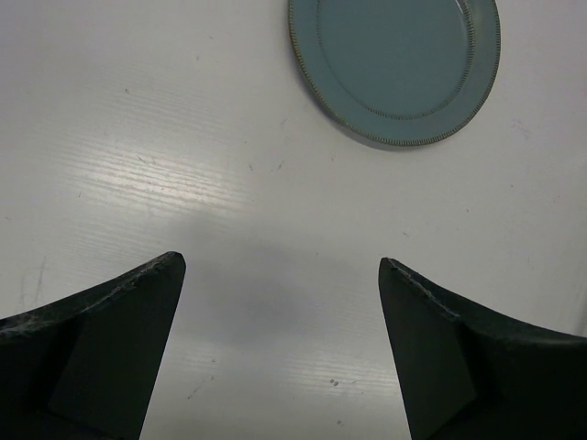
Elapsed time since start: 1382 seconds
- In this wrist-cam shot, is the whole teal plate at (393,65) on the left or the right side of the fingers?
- Right.
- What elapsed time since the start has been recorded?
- The recorded elapsed time is 1382 seconds.
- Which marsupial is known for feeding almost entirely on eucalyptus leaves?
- The koala
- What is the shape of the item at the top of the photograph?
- It appears to be round, although its upper part is out of view.
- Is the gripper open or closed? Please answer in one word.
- Open
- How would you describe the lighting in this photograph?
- Rather dim
